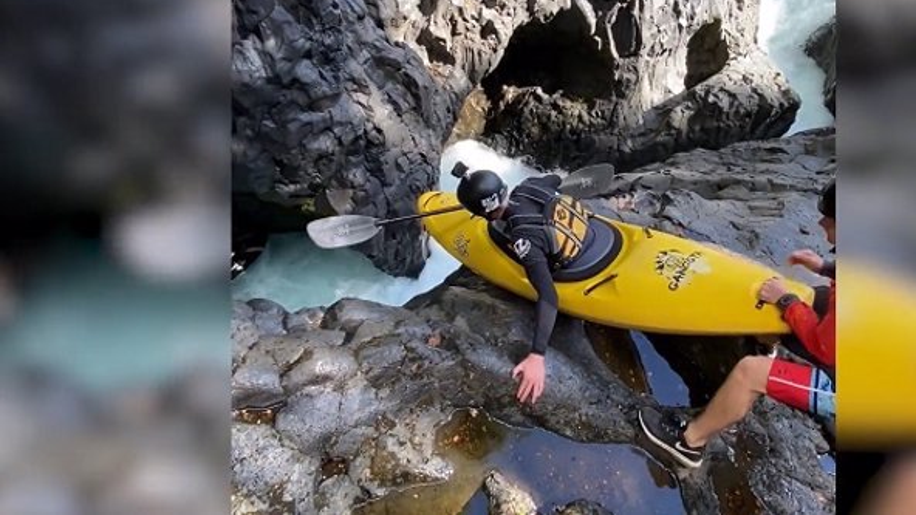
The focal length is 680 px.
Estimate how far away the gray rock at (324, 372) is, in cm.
161.6
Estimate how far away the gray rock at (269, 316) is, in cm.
185.4
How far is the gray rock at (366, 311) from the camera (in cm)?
187.9
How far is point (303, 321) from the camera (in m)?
1.87
